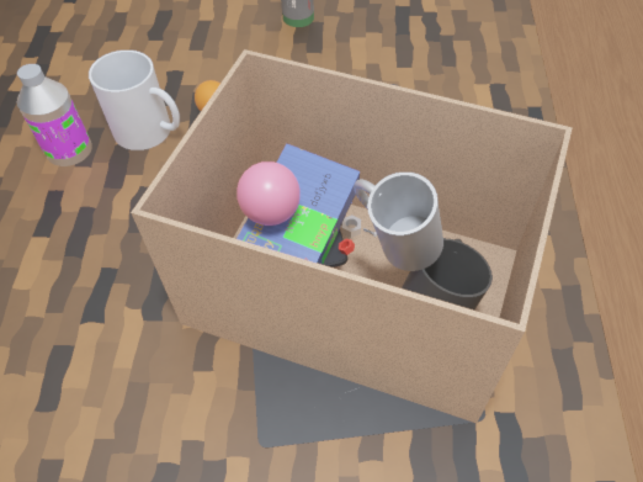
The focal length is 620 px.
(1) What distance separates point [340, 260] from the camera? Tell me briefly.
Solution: From the lens, point [340, 260] is about 71.1 centimeters away.
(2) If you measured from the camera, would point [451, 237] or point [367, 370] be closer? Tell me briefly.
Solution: Depth-wise, of point [451, 237] and point [367, 370], the nearer is point [367, 370].
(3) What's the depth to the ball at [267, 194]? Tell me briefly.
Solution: Looking through the camera, the ball at [267, 194] is about 63.4 centimeters away.
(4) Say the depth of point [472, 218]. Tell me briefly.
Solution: Point [472, 218] sits 81.7 centimeters from the camera.
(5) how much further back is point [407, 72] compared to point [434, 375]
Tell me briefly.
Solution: Point [407, 72] sits deeper in the scene than point [434, 375], by 42.2 centimeters.
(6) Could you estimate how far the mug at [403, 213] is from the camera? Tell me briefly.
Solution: From the viewpoint of this photo, the mug at [403, 213] is 67.6 centimeters away.
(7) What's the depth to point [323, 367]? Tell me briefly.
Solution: In camera coordinates, point [323, 367] has a depth of 72.8 centimeters.
